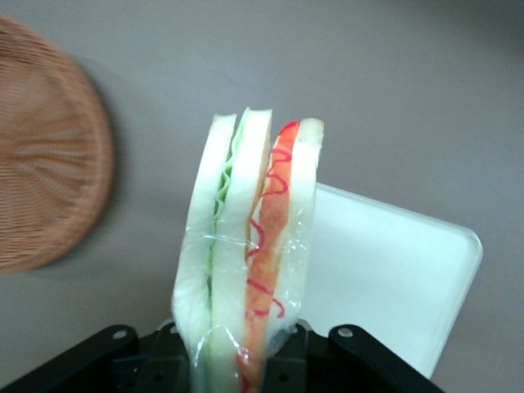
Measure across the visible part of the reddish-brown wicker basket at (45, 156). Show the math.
Real size ≈ 23.3 cm
Opposite edges: (57, 48), (57, 258)
Size in the image = 258 - 48 = 210 px
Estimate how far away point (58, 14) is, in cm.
38.1
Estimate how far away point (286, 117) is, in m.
0.421
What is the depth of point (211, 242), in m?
0.111
